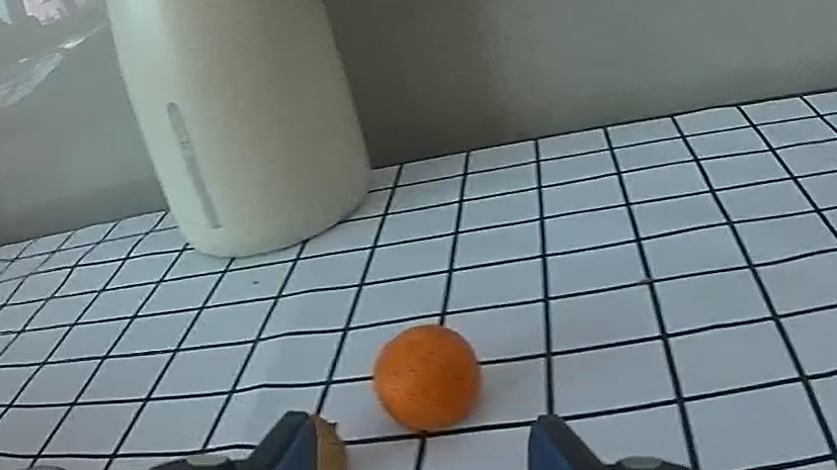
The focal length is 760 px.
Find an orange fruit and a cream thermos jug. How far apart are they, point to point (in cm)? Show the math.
Orange fruit: at (425, 375), depth ≈ 26.4 cm
Cream thermos jug: at (228, 56), depth ≈ 40.0 cm
Difference in the image plane ≈ 18.7 cm
Depth difference = 40.0 - 26.4 = 13.6 cm
Distance = √(difference in the image plane² + depth difference²) = √(18.7² + 13.6²) = 23.1 cm
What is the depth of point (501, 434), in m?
0.267
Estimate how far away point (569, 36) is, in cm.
50.4
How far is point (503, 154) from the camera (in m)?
0.500
